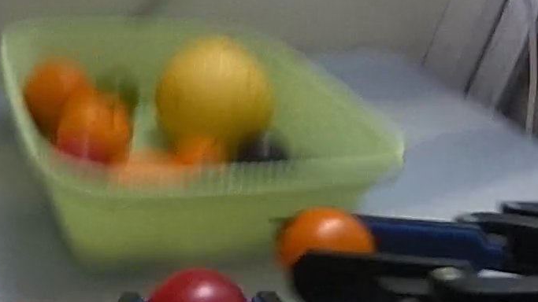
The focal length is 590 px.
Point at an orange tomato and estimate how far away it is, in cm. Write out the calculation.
Location: (317, 228)
Edges: (278, 241), (364, 226)
Size in the image = √((364 − 278)² + (241 − 226)²) = 87 px
Physical size ≈ 2.8 cm
Distance from the camera = focal length × physical size ÷ size in the image = 590 × 2.8 ÷ 87 = 19.0 cm
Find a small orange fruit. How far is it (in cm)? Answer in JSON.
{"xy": [50, 86], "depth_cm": 30.6}
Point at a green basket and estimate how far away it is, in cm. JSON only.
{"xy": [225, 211], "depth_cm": 23.7}
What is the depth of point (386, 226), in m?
0.189
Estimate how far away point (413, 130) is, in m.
0.452
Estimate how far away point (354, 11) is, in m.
0.549
